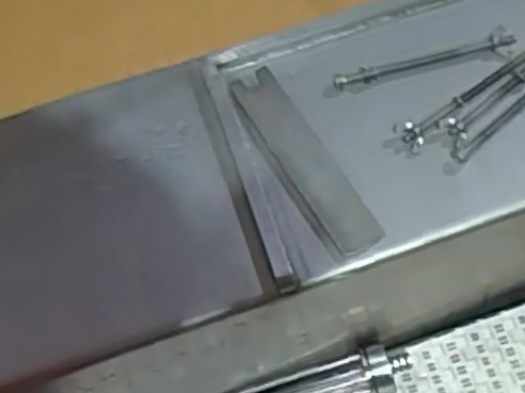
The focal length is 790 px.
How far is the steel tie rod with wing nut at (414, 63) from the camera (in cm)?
52.9
